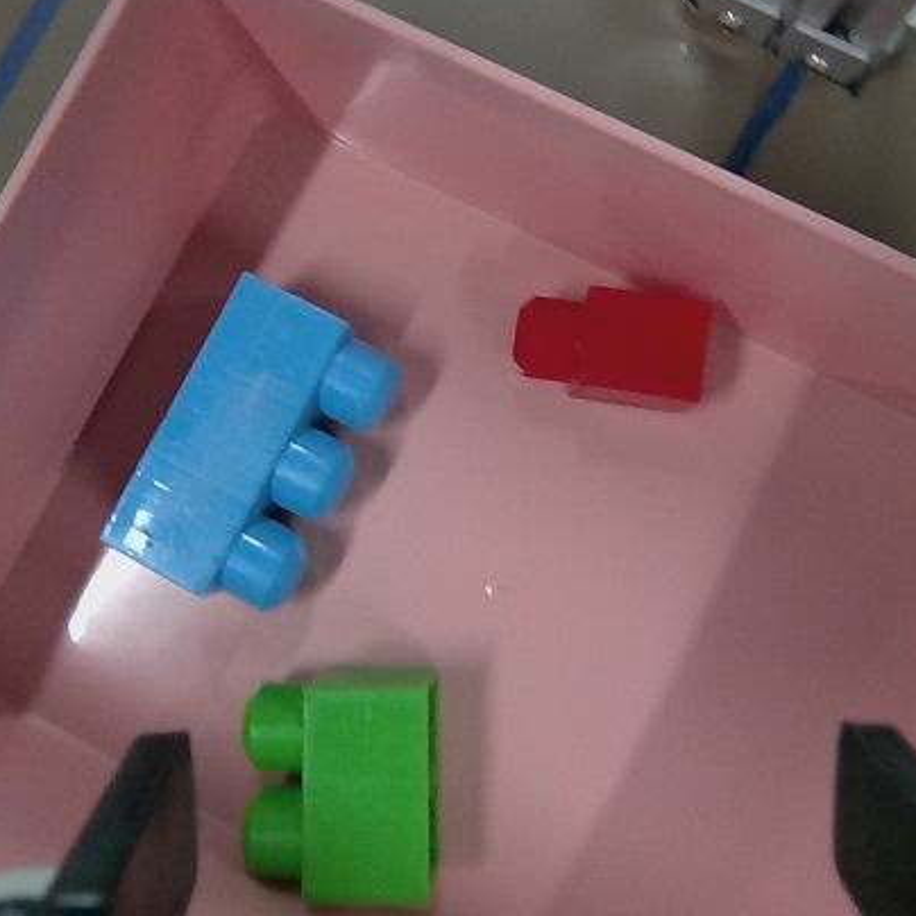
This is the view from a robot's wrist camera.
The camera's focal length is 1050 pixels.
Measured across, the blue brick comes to 6 cm.
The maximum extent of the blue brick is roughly 10 cm.
